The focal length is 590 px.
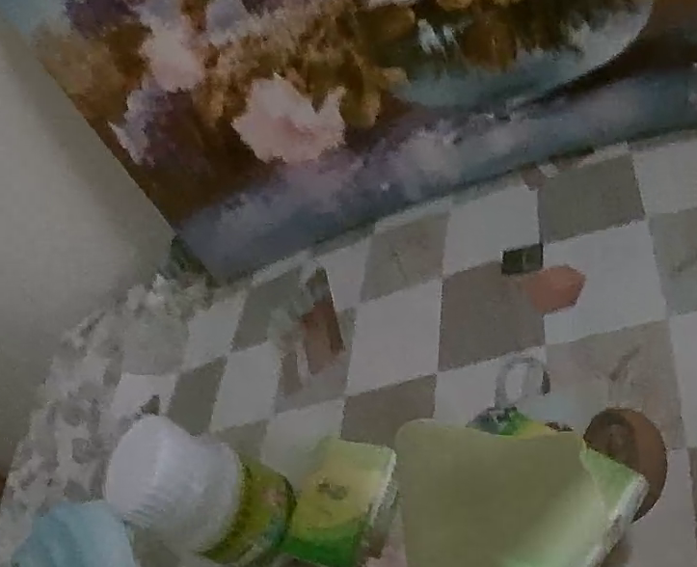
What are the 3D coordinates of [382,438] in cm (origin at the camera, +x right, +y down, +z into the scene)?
(1.8, 8.2, 30.9)

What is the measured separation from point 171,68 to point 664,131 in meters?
0.336

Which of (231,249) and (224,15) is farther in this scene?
(231,249)

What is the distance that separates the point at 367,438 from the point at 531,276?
12.6 cm

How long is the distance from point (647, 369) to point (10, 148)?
63.1 centimetres

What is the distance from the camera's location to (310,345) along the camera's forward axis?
0.396m

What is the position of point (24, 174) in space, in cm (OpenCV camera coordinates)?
(-36.2, -14.6, 59.3)

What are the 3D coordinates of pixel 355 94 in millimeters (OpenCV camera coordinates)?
(1, -128, 387)

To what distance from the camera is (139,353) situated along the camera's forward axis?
0.511 m

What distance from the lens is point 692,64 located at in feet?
0.979

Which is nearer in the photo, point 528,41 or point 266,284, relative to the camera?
point 528,41

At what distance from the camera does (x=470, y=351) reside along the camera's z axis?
0.308m

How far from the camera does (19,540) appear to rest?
53.8 centimetres

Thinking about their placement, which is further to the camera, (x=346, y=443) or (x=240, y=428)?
(x=240, y=428)

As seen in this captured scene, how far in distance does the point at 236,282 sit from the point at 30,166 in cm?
29.9

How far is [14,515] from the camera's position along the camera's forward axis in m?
0.579

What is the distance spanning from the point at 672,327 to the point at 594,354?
4.0 centimetres

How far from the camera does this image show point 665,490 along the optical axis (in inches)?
7.89

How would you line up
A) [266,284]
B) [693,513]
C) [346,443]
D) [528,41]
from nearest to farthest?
[693,513]
[346,443]
[528,41]
[266,284]

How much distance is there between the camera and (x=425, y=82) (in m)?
0.367

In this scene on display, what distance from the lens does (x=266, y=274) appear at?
0.493m

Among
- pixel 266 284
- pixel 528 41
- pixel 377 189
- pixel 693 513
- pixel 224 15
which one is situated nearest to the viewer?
pixel 693 513

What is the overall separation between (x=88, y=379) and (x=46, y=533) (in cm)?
41.9
